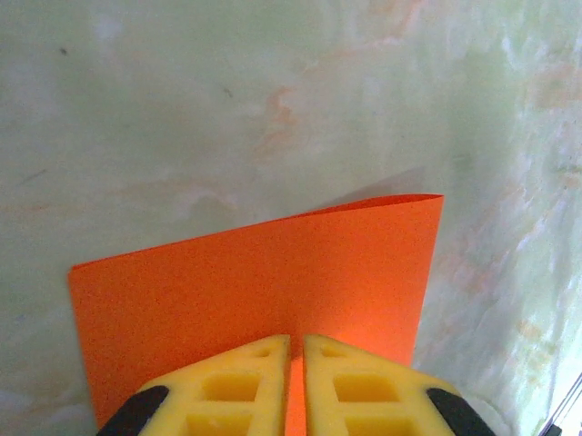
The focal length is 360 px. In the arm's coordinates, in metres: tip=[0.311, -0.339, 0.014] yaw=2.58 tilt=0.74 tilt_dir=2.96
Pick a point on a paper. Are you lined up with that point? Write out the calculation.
Paper: at (255, 282)
Where the gripper would land if lowered straight down: (295, 329)
Offset right in the image ≈ -0.013 m
Offset up in the image ≈ 0.018 m
Image right, in the arm's axes = (cos(yaw), sin(yaw)) = (cos(2.58), sin(2.58)) = (-0.846, 0.533)
Image up, in the arm's axes = (-sin(yaw), cos(yaw)) = (-0.533, -0.846)
Move = offset right × image right + offset up × image up = -0.013 × (-0.846, 0.533) + 0.018 × (-0.533, -0.846) = (0.001, -0.022) m
New position = tip + move = (0.311, -0.339) + (0.001, -0.022) = (0.312, -0.361) m
Length of the move = √(0.001² + (-0.022)²) = 0.022 m
Lined up (within 0.02 m)? 0.022 ≥ 0.02, so no
